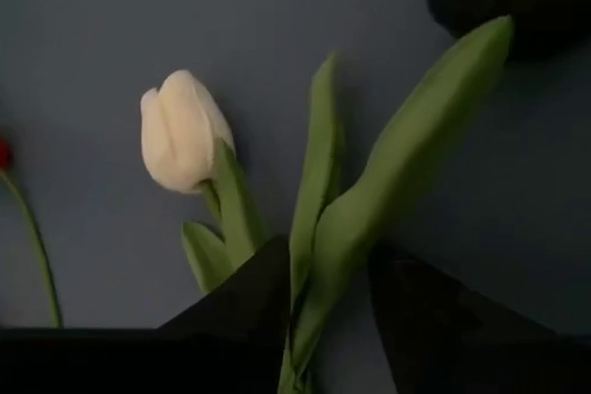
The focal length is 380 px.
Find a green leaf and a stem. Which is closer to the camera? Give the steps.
Green leaf: at (426, 125), depth ≈ 7.7 cm
Stem: at (4, 174), depth ≈ 31.0 cm
Depths: 7.7 < 31.0
Closer: green leaf
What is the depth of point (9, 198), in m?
0.316
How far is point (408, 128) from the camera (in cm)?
8.0
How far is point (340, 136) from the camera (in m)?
0.107
